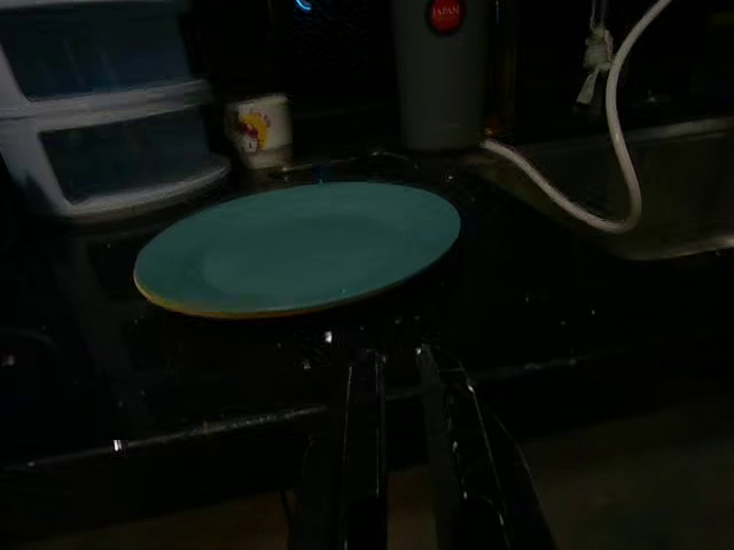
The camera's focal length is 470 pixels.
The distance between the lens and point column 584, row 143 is 64.0 cm.
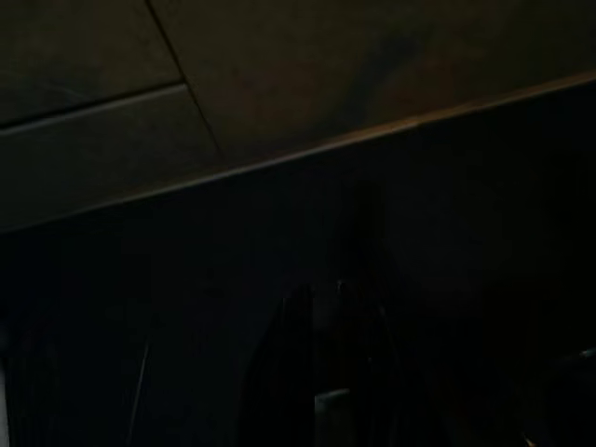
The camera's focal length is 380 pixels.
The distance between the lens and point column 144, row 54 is 32.3 cm.
